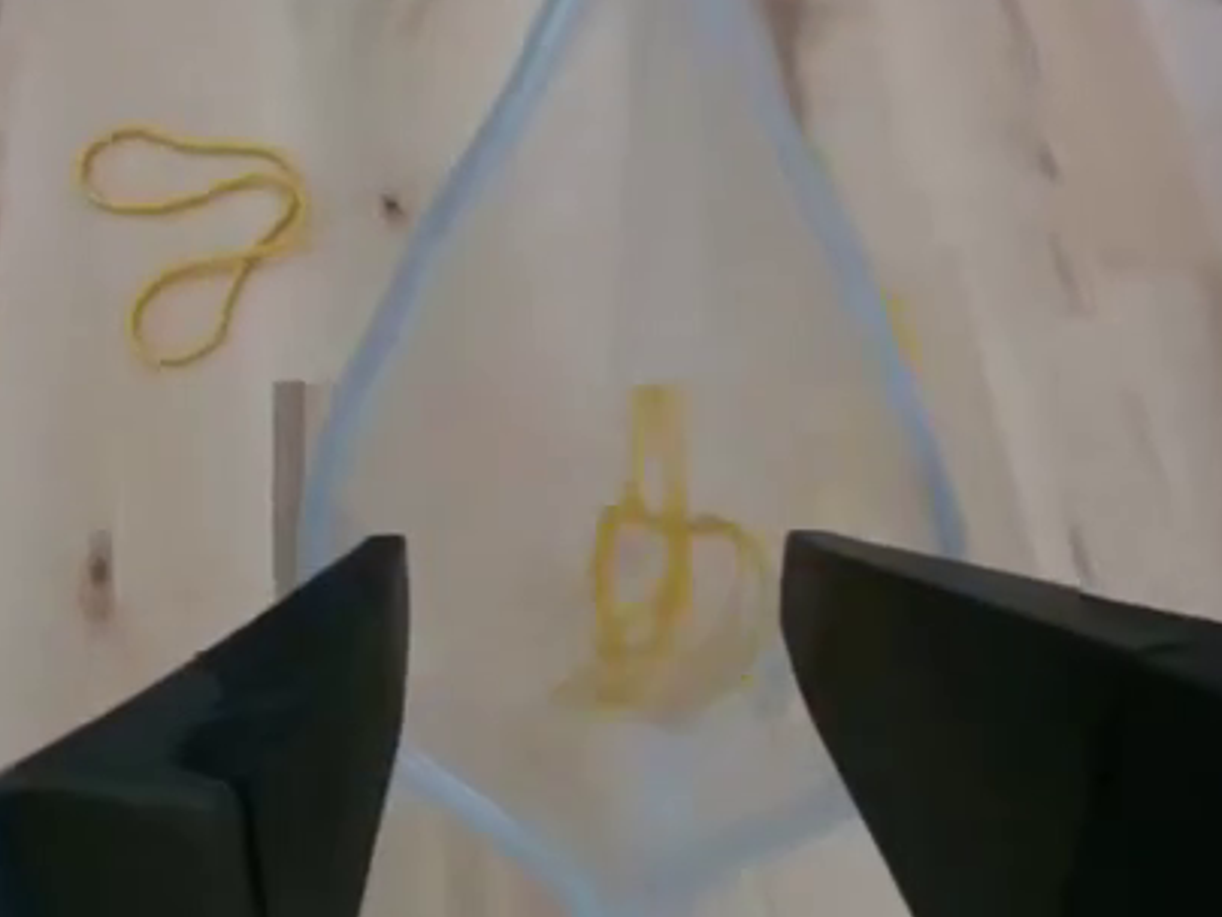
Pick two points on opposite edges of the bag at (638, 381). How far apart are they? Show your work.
True span ≈ 19.4 cm
Edges: (299, 532), (872, 278)
Apparent span = √((872 − 299)² + (532 − 278)²) = 627 px
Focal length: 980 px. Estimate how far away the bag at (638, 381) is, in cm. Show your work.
Distance = focal length × true span ÷ apparent span = 980 × 19.4 ÷ 627 = 30.3 cm
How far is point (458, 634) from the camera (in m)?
0.273
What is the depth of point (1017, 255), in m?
0.313
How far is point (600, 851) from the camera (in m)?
0.254
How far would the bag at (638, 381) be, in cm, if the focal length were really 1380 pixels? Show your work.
Distance = focal length × true span ÷ apparent span = 1380 × 19.4 ÷ 627 = 42.7 cm
